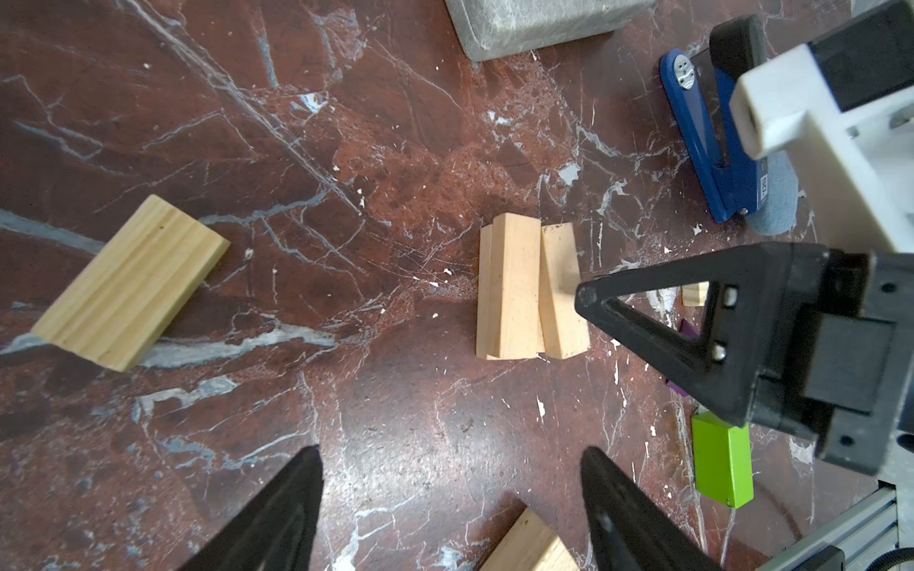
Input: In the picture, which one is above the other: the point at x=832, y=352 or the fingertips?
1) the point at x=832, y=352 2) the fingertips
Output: 1
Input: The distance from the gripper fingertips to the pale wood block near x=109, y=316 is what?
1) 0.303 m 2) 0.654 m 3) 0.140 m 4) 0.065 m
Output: 3
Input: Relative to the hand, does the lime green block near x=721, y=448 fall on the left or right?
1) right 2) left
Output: 1
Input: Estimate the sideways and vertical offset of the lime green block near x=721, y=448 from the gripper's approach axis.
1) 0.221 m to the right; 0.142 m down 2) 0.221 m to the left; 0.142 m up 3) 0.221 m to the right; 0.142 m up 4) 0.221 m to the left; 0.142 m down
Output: 1
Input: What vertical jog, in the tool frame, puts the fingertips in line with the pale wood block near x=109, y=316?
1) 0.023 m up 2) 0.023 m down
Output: 1
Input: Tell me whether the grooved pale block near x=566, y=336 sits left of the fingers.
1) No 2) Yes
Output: 1
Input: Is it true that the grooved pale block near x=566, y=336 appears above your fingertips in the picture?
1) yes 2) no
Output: 1
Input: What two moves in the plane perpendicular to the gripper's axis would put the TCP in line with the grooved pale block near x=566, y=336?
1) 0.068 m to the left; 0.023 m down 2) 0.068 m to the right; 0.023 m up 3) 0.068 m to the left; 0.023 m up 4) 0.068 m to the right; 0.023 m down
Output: 4
